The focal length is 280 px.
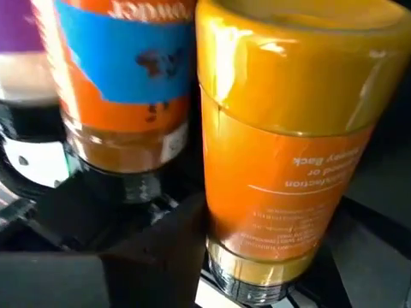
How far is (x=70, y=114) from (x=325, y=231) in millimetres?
90

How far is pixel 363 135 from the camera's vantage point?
0.193ft

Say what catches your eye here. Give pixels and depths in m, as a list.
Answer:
- yellow-orange jar (301, 136): 0.056 m

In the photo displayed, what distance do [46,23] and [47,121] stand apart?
52 millimetres

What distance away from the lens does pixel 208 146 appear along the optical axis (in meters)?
0.074

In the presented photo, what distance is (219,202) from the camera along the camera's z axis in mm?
80

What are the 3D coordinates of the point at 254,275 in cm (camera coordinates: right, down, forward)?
(1.6, 4.0, 8.9)

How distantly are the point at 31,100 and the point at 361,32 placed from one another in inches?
4.30

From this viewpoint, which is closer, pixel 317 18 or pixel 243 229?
pixel 317 18

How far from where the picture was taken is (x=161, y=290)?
63 millimetres

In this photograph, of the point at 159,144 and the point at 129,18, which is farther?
the point at 159,144

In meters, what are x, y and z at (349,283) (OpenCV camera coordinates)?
(0.043, 0.039, 0.078)

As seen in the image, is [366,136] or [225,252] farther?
[225,252]

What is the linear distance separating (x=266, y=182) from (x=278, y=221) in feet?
0.047

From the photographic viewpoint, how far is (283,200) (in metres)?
0.068

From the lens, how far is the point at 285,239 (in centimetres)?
7.8

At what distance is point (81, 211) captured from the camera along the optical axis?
134 mm

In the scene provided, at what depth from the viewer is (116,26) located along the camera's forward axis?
0.067 metres
